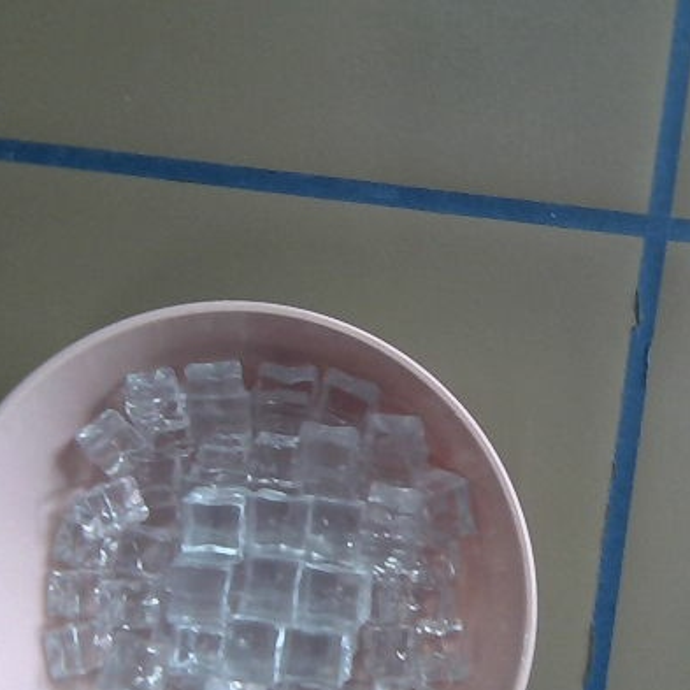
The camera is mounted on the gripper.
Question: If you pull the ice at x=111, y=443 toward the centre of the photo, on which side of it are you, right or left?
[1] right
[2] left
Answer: 1

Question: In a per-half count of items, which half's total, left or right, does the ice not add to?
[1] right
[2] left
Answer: 1

